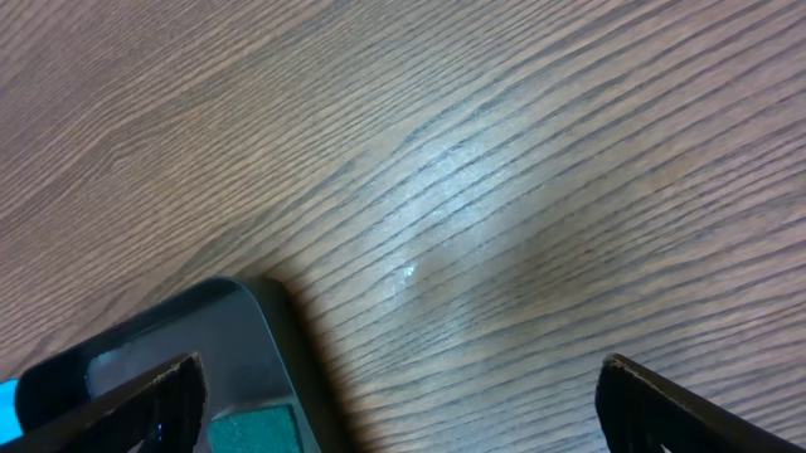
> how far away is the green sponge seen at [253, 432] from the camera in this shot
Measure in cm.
about 25 centimetres
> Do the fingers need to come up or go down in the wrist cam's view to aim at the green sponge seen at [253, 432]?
down
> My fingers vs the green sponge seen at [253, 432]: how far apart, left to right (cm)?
left: 9 centimetres
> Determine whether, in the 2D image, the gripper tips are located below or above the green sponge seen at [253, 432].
above
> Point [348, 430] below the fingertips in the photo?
yes
